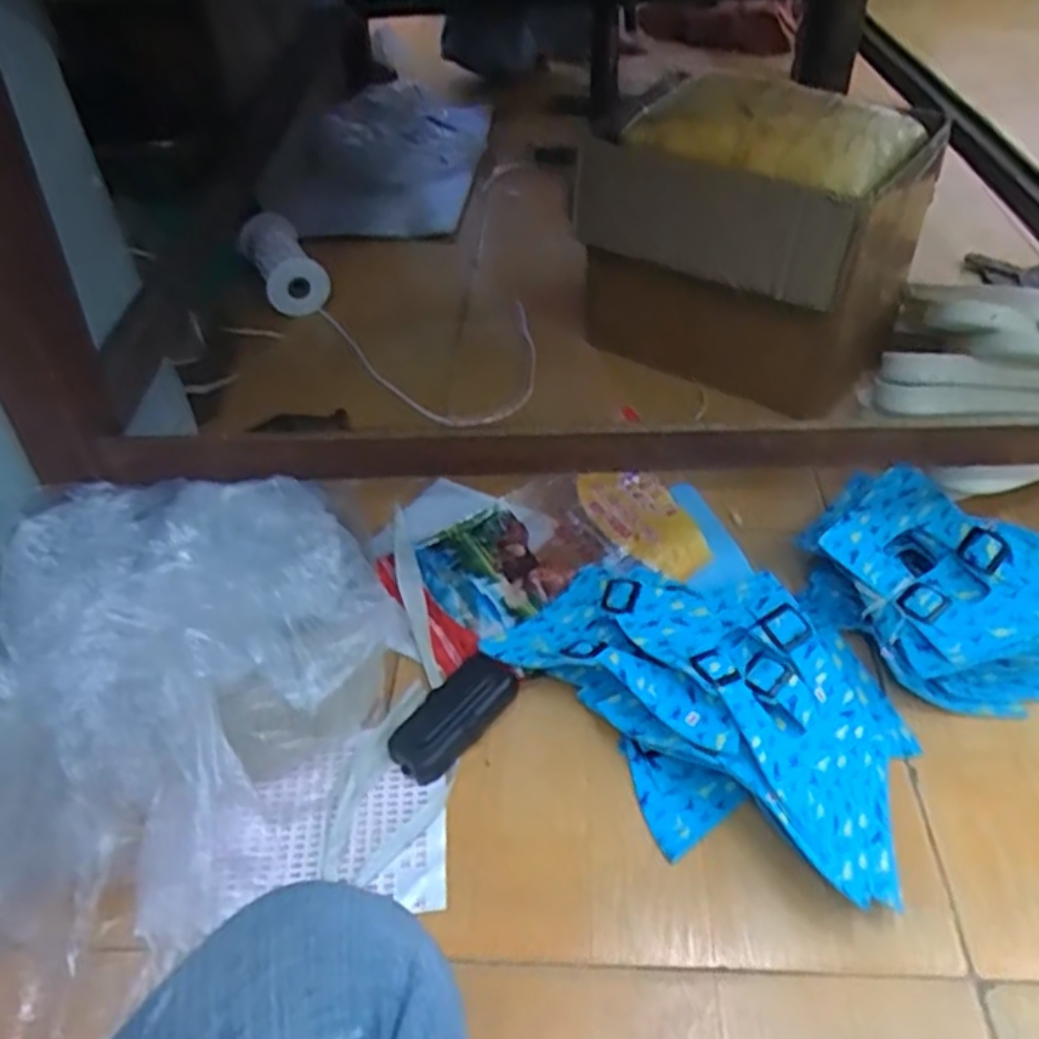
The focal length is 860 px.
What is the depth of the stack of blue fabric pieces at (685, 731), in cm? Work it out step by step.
Edge pixels: (591, 565), (899, 910)
True size ≈ 35.4 cm
Apparent size = √((899 - 591)² + (910 - 565)²) = 462 px
Distance from the camera = focal length × true size / apparent size = 860 × 35.4 / 462 = 65.9 cm
